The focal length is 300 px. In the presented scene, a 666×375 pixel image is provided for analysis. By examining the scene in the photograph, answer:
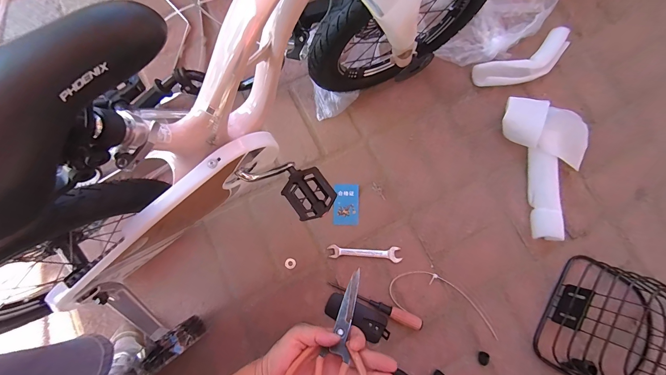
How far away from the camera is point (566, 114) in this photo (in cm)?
68.6

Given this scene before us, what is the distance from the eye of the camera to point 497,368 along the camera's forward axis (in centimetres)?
60.3

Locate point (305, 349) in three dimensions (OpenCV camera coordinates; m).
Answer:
(-0.032, 0.192, 0.353)

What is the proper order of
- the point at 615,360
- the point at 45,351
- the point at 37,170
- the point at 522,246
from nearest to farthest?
the point at 37,170, the point at 45,351, the point at 615,360, the point at 522,246

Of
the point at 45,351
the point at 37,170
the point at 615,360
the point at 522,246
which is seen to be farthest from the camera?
the point at 522,246

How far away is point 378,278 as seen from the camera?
0.629 metres

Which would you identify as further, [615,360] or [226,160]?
[615,360]

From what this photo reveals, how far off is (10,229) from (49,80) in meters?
0.111

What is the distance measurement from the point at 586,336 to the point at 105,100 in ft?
2.807

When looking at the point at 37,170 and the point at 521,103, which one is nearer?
the point at 37,170

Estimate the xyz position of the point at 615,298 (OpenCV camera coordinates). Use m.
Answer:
(0.502, 0.198, 0.539)

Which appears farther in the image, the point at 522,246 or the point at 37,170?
the point at 522,246

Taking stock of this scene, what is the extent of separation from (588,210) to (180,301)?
2.951ft

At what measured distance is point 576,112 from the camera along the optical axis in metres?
0.686

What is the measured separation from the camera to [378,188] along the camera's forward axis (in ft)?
2.179

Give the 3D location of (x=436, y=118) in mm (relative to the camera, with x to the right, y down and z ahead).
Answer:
(241, -161, 702)

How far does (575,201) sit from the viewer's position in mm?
674

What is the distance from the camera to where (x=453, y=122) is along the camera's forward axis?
2.315ft

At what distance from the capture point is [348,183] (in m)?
0.665

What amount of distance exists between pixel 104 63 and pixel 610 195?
91.0 cm

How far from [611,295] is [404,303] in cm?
36.7

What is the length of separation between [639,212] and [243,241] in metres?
0.871

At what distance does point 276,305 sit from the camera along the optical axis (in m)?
0.608
